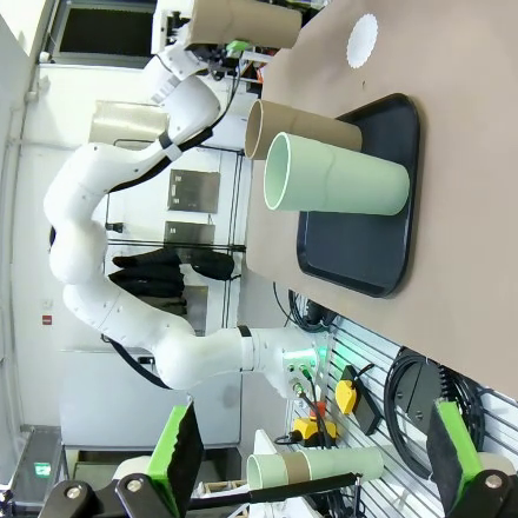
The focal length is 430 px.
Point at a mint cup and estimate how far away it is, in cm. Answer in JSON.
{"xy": [313, 176], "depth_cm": 43.5}
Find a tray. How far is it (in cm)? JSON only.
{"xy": [357, 252], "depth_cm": 61.0}
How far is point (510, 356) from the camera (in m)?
0.347
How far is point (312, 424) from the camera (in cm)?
94.5
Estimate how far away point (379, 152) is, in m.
0.556
